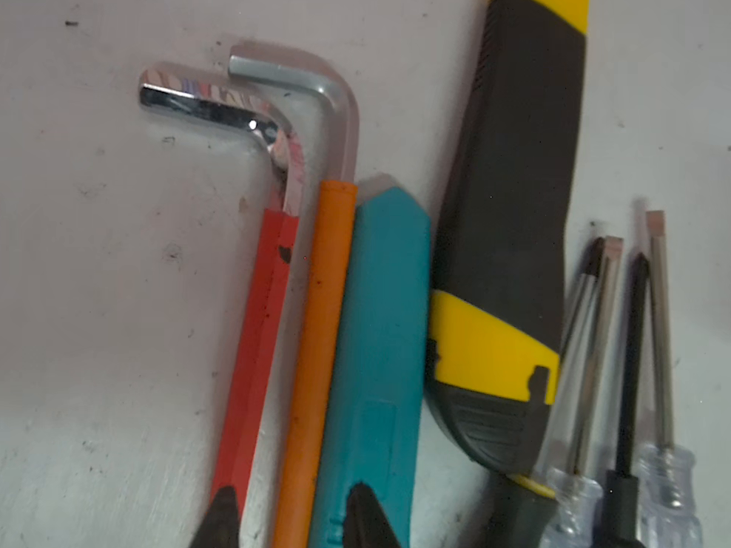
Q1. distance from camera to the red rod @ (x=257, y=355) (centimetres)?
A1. About 14.1 centimetres from the camera.

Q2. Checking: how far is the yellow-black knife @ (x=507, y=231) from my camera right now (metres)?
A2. Around 0.152 metres.

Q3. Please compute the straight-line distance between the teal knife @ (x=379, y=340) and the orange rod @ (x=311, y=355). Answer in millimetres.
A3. It's about 20 millimetres.

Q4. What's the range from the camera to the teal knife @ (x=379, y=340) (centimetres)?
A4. Its depth is about 14.8 centimetres.

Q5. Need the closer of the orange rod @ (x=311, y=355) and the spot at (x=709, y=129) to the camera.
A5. Looks like the orange rod @ (x=311, y=355).

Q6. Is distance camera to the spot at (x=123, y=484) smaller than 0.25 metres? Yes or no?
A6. Yes.

